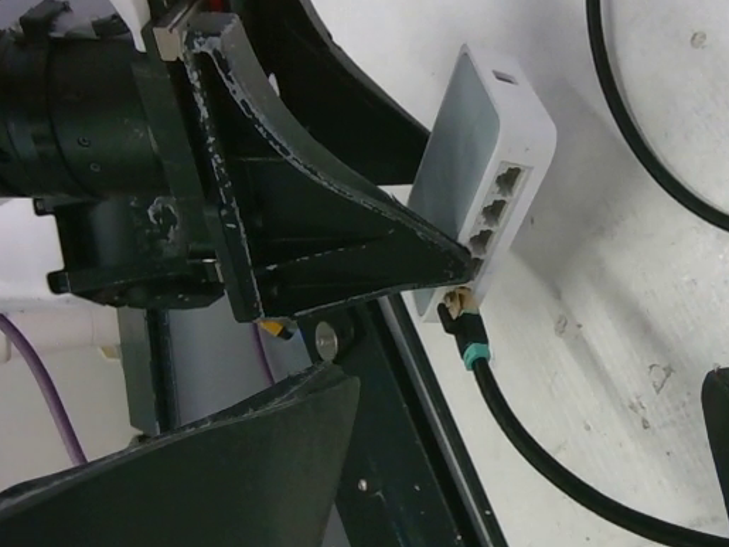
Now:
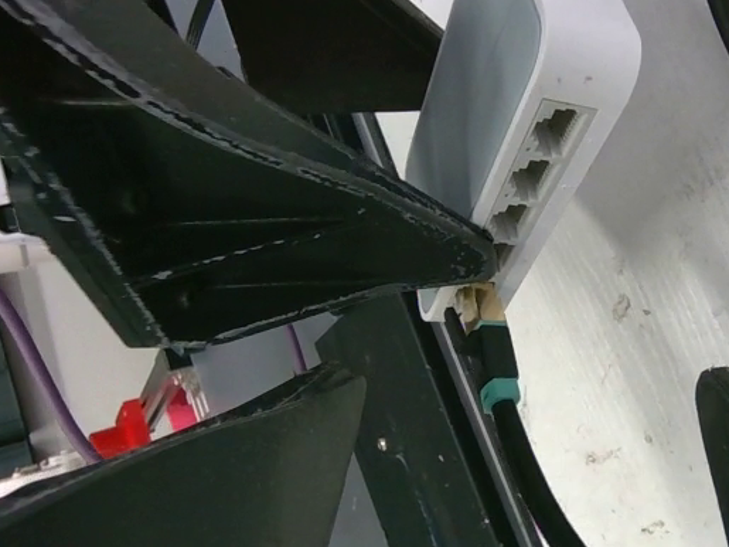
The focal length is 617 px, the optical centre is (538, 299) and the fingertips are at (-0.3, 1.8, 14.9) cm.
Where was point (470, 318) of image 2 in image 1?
[456, 310]
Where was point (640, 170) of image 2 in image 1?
[566, 221]
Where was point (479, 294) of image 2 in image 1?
[460, 297]
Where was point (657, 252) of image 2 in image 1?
[582, 279]
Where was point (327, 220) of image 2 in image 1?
[369, 237]
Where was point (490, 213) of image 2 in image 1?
[469, 236]
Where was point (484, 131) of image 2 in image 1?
[464, 186]
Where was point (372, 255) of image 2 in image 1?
[391, 264]
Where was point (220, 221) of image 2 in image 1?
[303, 238]
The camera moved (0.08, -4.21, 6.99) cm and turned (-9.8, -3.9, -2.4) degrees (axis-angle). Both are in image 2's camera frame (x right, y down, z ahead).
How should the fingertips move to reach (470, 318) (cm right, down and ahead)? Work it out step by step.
Same point in image 1: (456, 310)
Lens distortion: small
Without the rotation = (456, 310) rotated by (9.8, 3.9, 2.4) degrees = (500, 201)
Shift in y = 201 - 318 = -117 px
Pixels from centre = 201 - 299 = -98 px
Depth = (focal length · move down - pixels from centre · move ahead) / shift = (617 · (-4.21) - (-98) · 6.99) / (-117) = (-2597.57 - (-685.02)) / (-117) = -1912.55 / (-117) = 16.3 cm
Right of the camera = (x - centre x) · depth / focal length = (470 - 538) · 16.3 / 617 = -1.8 cm
Down from the camera = (y - centre y) · depth / focal length = (318 - 299) · 16.3 / 617 = 0.5 cm
From the fingertips = (right, down, depth) - fingertips = (-1.8, 0.5, 16.3) - (-0.3, 1.8, 14.9) = (-1.5, -1.3, 1.4) cm
Is that point where the fingertips would close? no
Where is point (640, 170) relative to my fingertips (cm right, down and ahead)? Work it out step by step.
Same point in image 1: (566, 221)
Lens distortion: small
Without the rotation = (566, 221) rotated by (9.8, 3.9, 2.4) degrees = (616, 112)
Shift in y = 112 - 170 = -58 px
Pixels from centre = 112 - 299 = -187 px
Depth = (focal length · move down - pixels from centre · move ahead) / shift = (617 · (-4.21) - (-187) · 6.99) / (-58) = (-2597.57 - (-1307.13)) / (-58) = -1290.44 / (-58) = 22.2 cm
Right of the camera = (x - centre x) · depth / focal length = (640 - 538) · 22.2 / 617 = 3.7 cm
Down from the camera = (y - centre y) · depth / focal length = (170 - 299) · 22.2 / 617 = -4.6 cm
From the fingertips = (right, down, depth) - fingertips = (3.7, -4.6, 22.2) - (-0.3, 1.8, 14.9) = (4.0, -6.4, 7.3) cm
Is that point where the fingertips would close? no
